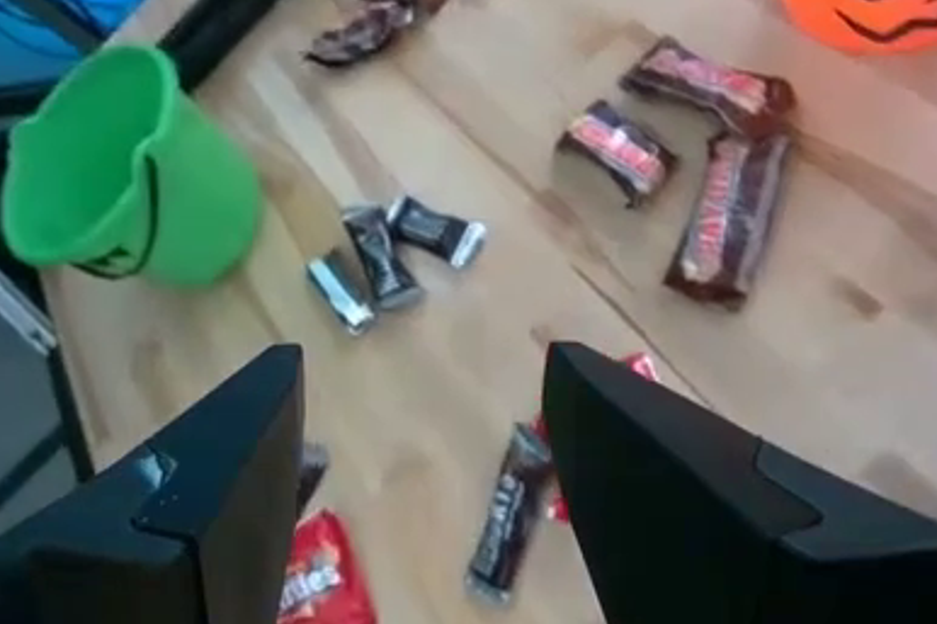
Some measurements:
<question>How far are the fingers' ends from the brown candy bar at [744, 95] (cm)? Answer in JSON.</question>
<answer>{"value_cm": 35.8}</answer>
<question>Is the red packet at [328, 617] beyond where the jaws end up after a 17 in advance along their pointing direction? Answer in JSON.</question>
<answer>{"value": false}</answer>
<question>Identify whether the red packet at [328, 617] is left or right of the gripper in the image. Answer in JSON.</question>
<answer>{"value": "left"}</answer>
